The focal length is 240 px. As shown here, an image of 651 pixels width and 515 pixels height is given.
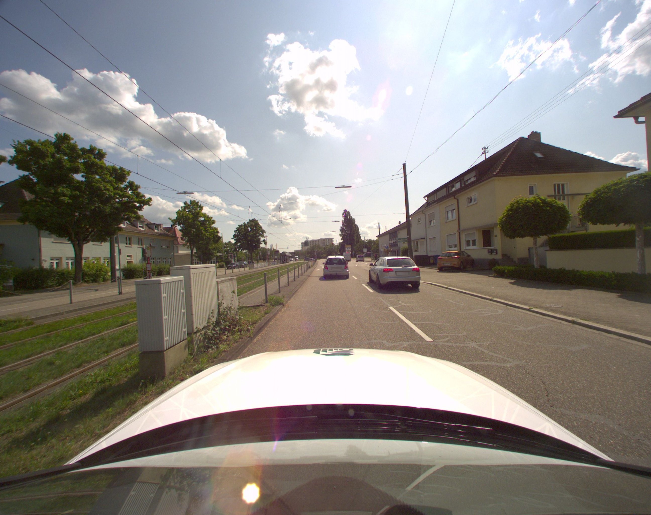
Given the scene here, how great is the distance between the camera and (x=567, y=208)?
36.6ft

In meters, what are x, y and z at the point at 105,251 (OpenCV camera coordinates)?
(-27.48, -0.60, 29.87)

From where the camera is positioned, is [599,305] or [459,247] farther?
[459,247]

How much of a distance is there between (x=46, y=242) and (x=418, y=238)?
133 ft

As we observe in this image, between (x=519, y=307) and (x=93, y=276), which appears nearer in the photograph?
(x=519, y=307)

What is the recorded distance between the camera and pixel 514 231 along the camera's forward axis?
1184 centimetres

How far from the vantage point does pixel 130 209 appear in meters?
22.5

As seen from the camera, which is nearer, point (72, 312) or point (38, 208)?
point (72, 312)

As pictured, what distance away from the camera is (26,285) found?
19.1 m

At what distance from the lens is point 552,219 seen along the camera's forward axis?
1079cm

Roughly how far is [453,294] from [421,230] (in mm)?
24248

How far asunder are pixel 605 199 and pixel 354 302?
28.8 feet

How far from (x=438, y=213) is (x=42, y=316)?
29158 millimetres

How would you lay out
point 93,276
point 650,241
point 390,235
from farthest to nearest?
1. point 390,235
2. point 93,276
3. point 650,241

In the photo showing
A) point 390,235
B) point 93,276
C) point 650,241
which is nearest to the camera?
point 650,241

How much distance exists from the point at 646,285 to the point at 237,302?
36.1 ft

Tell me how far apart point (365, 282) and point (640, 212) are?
10478mm

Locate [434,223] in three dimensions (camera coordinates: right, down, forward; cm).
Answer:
(1264, -383, 2938)

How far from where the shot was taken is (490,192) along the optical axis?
18398mm

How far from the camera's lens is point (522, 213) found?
37.1 feet

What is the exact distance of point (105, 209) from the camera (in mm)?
20040

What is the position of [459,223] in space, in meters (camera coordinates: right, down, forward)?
(12.06, -3.02, 22.63)

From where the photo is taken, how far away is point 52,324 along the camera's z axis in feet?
22.2
